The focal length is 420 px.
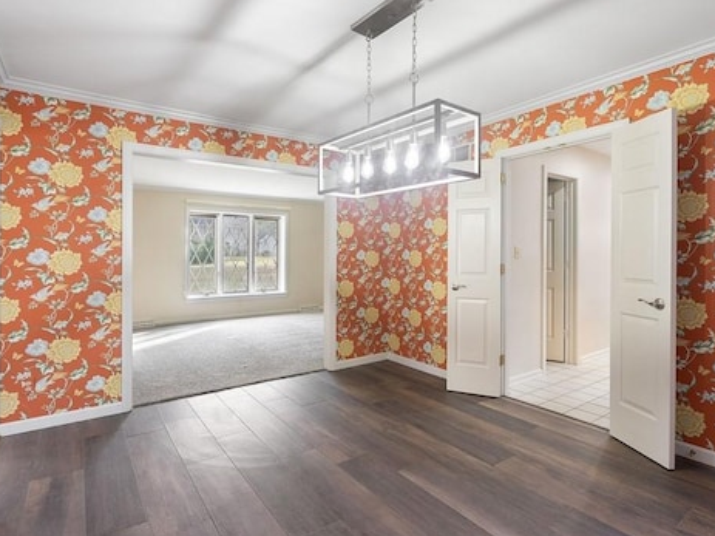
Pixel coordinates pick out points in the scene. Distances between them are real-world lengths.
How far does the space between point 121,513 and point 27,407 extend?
1.56 meters

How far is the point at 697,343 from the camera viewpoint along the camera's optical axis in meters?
2.52

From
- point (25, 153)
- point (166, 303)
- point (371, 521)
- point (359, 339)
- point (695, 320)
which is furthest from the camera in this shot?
point (166, 303)

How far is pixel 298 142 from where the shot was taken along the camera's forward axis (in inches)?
168

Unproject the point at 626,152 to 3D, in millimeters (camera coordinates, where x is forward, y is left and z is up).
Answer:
(2701, -1779, 771)

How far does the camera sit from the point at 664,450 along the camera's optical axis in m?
2.44

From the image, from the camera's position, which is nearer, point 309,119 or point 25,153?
point 25,153

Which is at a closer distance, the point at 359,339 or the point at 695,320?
the point at 695,320

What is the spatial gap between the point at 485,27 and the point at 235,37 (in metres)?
1.40

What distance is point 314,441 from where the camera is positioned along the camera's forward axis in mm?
2817

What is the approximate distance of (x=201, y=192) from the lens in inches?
300

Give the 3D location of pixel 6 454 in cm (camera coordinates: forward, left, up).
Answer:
(268, 220, -117)

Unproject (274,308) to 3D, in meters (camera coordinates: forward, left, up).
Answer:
(8.63, 1.72, -0.81)

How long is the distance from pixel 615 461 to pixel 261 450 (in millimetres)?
2185

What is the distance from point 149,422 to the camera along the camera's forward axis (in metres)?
3.15

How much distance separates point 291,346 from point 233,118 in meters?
3.07

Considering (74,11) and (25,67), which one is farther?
(25,67)

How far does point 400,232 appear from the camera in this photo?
4.67 m

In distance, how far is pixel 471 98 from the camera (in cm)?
324

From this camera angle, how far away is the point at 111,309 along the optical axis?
3335mm

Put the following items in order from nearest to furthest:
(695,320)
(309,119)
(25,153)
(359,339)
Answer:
(695,320), (25,153), (309,119), (359,339)

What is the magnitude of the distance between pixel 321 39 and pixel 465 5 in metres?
0.81

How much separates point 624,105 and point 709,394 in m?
1.93
